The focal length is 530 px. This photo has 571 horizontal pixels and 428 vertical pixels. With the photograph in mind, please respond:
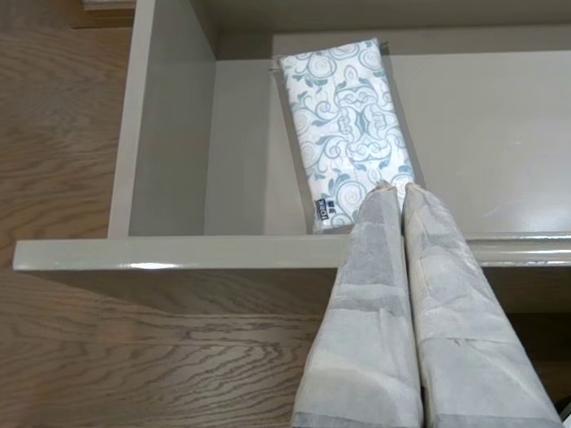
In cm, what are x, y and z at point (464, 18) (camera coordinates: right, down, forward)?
(19.4, -21.3, 56.2)

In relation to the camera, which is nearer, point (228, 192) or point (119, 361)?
point (228, 192)

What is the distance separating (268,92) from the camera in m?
0.600

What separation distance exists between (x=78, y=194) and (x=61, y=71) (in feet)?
0.936

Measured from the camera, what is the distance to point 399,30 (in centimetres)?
59.2

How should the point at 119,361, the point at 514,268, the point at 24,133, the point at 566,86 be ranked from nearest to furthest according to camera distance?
the point at 514,268 → the point at 566,86 → the point at 119,361 → the point at 24,133

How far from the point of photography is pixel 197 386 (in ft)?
2.984

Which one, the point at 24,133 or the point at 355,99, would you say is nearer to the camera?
the point at 355,99

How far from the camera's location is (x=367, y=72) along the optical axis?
0.546m

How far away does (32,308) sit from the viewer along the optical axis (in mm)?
1012

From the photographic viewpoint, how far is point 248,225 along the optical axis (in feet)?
1.813

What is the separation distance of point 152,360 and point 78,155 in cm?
43.7

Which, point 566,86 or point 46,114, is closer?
point 566,86

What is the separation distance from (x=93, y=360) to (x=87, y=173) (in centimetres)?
35.8

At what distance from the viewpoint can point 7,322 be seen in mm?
1013

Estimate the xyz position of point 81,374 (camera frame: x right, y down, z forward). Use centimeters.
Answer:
(-34.7, 27.8, 95.5)

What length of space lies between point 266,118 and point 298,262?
308mm

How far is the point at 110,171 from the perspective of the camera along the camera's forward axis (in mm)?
1075

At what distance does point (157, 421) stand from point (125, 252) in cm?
65.6

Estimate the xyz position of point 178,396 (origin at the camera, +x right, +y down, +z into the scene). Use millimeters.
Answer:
(-177, 308, 911)

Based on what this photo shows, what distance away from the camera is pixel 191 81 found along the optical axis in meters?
0.545

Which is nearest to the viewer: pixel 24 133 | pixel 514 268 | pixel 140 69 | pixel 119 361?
pixel 514 268

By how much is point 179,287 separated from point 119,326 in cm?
62.8
